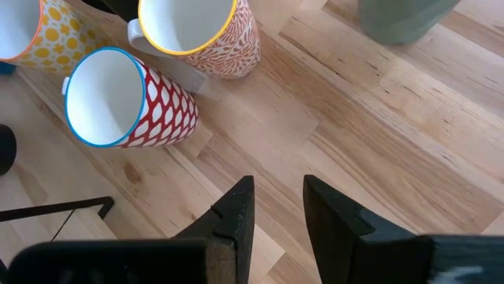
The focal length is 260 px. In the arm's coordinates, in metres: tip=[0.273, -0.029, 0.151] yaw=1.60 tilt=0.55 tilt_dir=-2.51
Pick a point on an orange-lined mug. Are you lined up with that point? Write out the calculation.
Orange-lined mug: at (50, 35)
Where the gripper would land: (319, 173)
Error right in the image ~ -0.242 m
Error up in the image ~ 0.133 m
Image right, in the arm's axes = (cos(yaw), sin(yaw)) = (cos(1.60), sin(1.60)) = (-0.029, 1.000)
Image up, in the arm's axes = (-sin(yaw), cos(yaw)) = (-1.000, -0.029)
Move = error right * image right + error up * image up = -0.242 * (-0.029, 1.000) + 0.133 * (-1.000, -0.029) = (-0.126, -0.246) m
New position = tip + move = (0.273, -0.029) + (-0.126, -0.246) = (0.147, -0.275) m
Distance to move = sqrt((-0.126)**2 + (-0.246)**2) = 0.276 m
Lined up (within 0.02 m)? 0.276 >= 0.02, so no
